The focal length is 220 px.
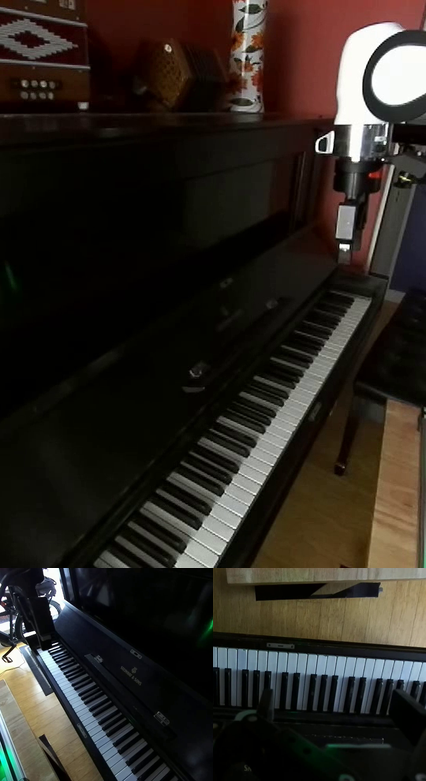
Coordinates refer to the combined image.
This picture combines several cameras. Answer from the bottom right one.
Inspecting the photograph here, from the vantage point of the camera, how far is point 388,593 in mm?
1299

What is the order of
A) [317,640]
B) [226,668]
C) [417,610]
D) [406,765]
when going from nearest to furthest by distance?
[406,765] → [226,668] → [317,640] → [417,610]

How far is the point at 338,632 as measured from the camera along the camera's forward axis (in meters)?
1.32

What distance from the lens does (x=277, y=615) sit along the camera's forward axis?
1.23 meters

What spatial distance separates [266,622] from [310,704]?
32.30 inches

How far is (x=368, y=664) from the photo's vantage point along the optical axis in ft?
1.81

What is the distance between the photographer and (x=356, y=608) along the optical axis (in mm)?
1295

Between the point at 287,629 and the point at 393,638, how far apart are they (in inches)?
25.26

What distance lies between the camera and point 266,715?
0.12 m

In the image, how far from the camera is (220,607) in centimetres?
116.4

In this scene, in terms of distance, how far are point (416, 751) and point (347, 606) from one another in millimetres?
1270

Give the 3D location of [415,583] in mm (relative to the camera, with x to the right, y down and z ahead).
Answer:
(533, -511, 1310)

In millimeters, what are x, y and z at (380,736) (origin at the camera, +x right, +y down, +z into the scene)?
(147, 151, 557)

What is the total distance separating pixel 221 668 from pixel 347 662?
306 mm

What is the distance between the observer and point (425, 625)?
1385 millimetres

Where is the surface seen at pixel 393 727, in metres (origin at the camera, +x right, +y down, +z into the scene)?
(0.186, 0.135, 0.586)

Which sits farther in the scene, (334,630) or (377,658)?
(334,630)

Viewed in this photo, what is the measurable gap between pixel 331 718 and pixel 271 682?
0.18 meters

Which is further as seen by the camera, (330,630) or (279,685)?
(330,630)

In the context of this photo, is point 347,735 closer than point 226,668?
No

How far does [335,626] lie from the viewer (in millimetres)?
1303

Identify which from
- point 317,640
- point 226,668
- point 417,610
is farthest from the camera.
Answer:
point 417,610

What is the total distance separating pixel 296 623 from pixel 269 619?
15.9 cm
